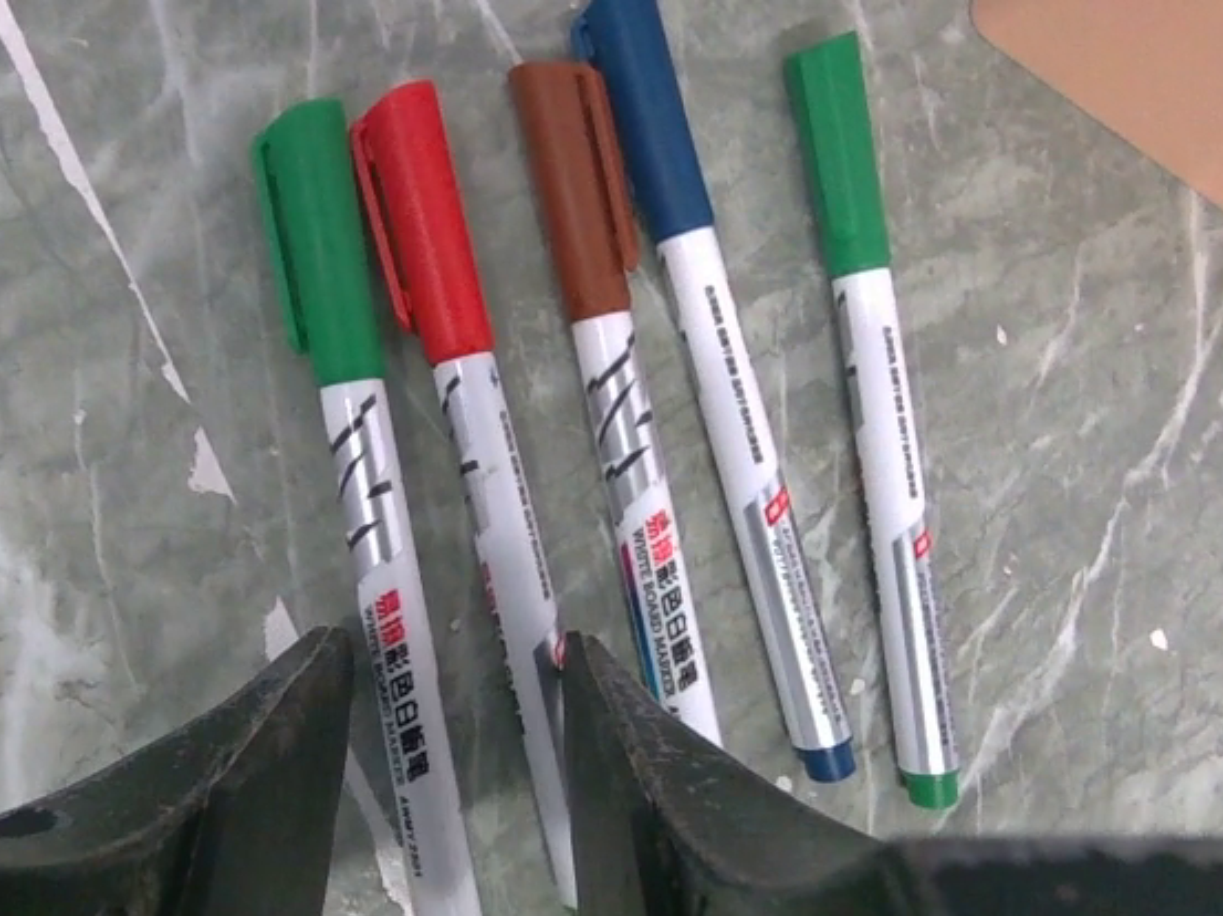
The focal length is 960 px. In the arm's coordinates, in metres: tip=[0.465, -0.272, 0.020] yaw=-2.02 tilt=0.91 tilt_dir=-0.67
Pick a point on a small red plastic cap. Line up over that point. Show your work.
Small red plastic cap: at (399, 133)
Going straight down, the gripper lands at: (444, 641)
Gap right in the image: about -0.011 m
Gap up in the image: about 0.077 m
Image right, in the arm's axes = (cos(yaw), sin(yaw)) = (cos(-2.02), sin(-2.02)) = (-0.434, -0.901)
Image up, in the arm's axes = (-sin(yaw), cos(yaw)) = (0.901, -0.434)
Move = gap right * image right + gap up * image up = -0.011 * (-0.434, -0.901) + 0.077 * (0.901, -0.434) = (0.074, -0.024) m
Target = tip + move = (0.465, -0.272) + (0.074, -0.024) = (0.539, -0.296) m
Distance to move = sqrt(0.074^2 + (-0.024)^2) = 0.078 m
Lined up before the move (within 0.02 m)? 0.078 >= 0.02, so no
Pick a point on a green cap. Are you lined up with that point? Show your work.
Green cap: at (301, 171)
Going straight down, the gripper lands at: (444, 641)
Gap right in the image: about -0.025 m
Gap up in the image: about 0.070 m
Image right, in the arm's axes = (cos(yaw), sin(yaw)) = (cos(-2.02), sin(-2.02)) = (-0.434, -0.901)
Image up, in the arm's axes = (-sin(yaw), cos(yaw)) = (0.901, -0.434)
Move = gap right * image right + gap up * image up = -0.025 * (-0.434, -0.901) + 0.070 * (0.901, -0.434) = (0.074, -0.008) m
Target = tip + move = (0.465, -0.272) + (0.074, -0.008) = (0.539, -0.280) m
Distance to move = sqrt(0.074^2 + (-0.008)^2) = 0.074 m
Lined up (within 0.02 m)? 0.074 >= 0.02, so no
